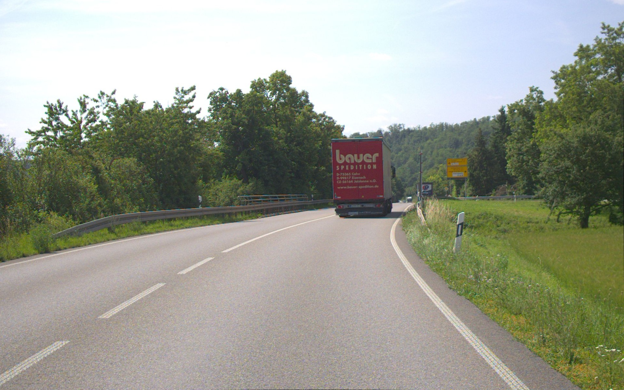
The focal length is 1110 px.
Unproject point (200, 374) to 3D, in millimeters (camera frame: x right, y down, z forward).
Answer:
(-851, 1419, 8653)

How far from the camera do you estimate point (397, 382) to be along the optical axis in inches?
330

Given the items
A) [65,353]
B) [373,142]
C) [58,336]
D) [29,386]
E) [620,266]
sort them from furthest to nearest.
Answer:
[373,142], [620,266], [58,336], [65,353], [29,386]

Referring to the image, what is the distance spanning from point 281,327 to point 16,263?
37.0ft

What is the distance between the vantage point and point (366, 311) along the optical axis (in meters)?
13.0

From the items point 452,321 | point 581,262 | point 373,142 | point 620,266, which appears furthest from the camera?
point 373,142

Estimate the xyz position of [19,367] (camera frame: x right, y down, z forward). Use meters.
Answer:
(-2.33, 1.40, 8.91)

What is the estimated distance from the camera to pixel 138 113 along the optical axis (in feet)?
186

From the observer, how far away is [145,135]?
55200 mm

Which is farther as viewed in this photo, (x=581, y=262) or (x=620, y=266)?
(x=581, y=262)

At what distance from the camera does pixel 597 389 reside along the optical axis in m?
8.04

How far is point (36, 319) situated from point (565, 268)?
2548 cm

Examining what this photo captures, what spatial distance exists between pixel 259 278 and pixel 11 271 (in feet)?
15.8

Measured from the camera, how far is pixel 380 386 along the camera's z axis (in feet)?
26.9

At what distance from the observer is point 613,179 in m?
68.2

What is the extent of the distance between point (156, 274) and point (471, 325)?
7335mm

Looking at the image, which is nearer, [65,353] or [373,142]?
[65,353]

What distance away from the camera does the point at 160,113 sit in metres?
56.7

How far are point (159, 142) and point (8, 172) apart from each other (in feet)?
68.3

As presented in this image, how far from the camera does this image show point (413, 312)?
12838 millimetres

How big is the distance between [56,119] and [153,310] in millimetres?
44870

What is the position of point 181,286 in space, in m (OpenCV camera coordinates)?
(-1.84, 1.35, 15.90)

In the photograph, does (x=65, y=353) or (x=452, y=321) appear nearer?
(x=65, y=353)
